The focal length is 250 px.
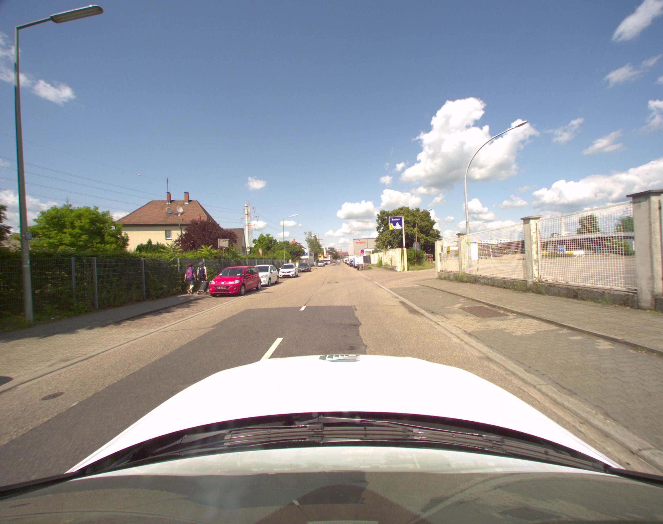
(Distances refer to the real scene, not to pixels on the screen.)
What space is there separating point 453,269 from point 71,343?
15108 mm

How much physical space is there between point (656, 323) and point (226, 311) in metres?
10.3

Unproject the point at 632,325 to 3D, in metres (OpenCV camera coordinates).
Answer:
(5.18, 1.11, 4.34)

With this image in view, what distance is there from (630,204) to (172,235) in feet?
127

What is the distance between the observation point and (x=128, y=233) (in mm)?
31199

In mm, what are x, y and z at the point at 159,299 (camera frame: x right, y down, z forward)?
(-8313, 1835, 11672)

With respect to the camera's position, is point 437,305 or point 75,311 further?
point 75,311

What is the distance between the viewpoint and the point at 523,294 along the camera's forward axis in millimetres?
7831

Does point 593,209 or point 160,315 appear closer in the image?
point 593,209

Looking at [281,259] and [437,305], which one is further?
[281,259]

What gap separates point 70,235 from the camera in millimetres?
21745

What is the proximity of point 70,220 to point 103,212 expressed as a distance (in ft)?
11.1

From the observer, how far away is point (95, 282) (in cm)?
916

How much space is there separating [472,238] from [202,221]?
28392mm

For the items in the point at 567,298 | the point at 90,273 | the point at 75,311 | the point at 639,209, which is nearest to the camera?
the point at 639,209

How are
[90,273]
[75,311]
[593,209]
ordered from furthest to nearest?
[90,273] → [75,311] → [593,209]

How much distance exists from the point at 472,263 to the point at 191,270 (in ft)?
46.5

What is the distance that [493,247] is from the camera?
33.1ft

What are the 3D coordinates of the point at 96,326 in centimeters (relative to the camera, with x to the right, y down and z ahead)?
(-685, 185, 709)

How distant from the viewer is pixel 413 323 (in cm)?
598

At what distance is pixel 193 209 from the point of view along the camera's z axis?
115 ft

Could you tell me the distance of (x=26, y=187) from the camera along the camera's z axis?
7.00 m

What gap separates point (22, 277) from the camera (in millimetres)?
8267
